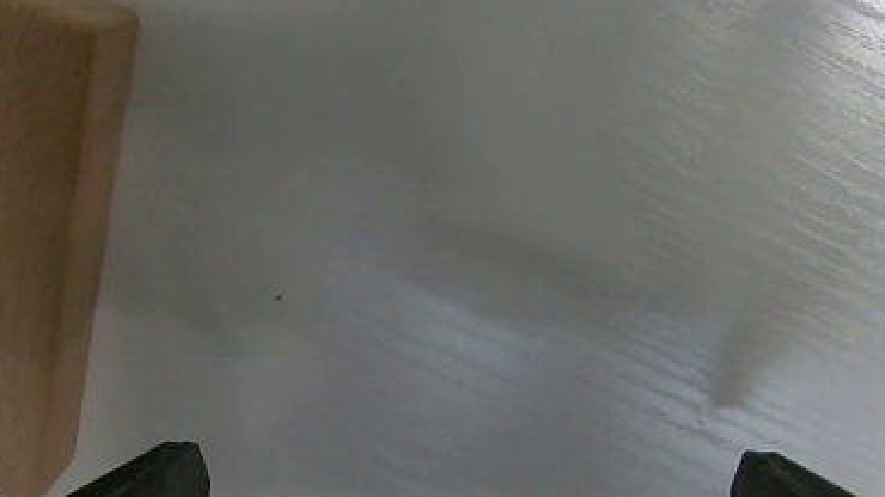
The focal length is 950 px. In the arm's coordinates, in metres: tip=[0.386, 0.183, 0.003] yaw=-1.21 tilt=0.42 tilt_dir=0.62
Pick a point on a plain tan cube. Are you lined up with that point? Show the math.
Plain tan cube: pixel (8, 65)
Spot straight below the gripper: (473, 413)
Offset right in the image ≈ -0.063 m
Offset up in the image ≈ 0.061 m
Image right, in the arm's axes = (cos(yaw), sin(yaw)) = (cos(-1.21), sin(-1.21)) = (0.353, -0.936)
Image up, in the arm's axes = (-sin(yaw), cos(yaw)) = (0.936, 0.353)
Move = offset right × image right + offset up × image up = -0.063 × (0.353, -0.936) + 0.061 × (0.936, 0.353) = (0.035, 0.081) m
Target = tip + move = (0.386, 0.183) + (0.035, 0.081) = (0.421, 0.264) m
Length of the move = √(0.035² + 0.081²) = 0.088 m
Lined up (within 0.02 m)? 0.088 ≥ 0.02, so no
